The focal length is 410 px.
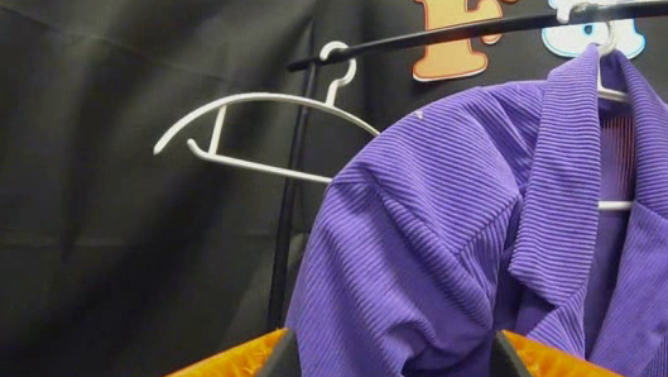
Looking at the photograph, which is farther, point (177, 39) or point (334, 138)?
point (334, 138)

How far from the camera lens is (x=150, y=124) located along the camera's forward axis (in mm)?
667

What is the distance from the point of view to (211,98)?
0.782m

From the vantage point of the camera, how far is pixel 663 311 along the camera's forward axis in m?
0.180

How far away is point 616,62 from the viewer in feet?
0.759

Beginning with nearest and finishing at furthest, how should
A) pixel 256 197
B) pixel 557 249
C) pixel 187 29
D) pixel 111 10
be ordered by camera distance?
pixel 557 249
pixel 111 10
pixel 187 29
pixel 256 197

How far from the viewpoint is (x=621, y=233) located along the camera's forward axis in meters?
0.219

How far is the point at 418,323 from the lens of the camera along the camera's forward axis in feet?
0.691

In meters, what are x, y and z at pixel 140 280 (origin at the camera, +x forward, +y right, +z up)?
(0.661, -0.355, -0.194)

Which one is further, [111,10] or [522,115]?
[111,10]

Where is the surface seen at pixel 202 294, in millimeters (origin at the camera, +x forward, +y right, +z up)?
(776, -273, -247)

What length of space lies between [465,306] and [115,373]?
2.279 ft

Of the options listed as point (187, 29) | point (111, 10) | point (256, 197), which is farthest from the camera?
point (256, 197)

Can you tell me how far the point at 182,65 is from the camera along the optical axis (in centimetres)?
71.3

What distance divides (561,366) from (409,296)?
0.116 metres

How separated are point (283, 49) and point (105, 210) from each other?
0.623 m

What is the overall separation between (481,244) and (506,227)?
0.018 meters

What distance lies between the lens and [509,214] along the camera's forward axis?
205 millimetres

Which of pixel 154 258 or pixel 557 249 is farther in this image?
pixel 154 258

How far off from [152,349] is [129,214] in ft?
0.972

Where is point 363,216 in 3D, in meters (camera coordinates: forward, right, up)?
(0.236, 0.017, -0.019)

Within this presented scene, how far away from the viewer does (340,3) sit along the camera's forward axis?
101.3 cm

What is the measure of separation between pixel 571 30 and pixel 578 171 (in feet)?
2.218
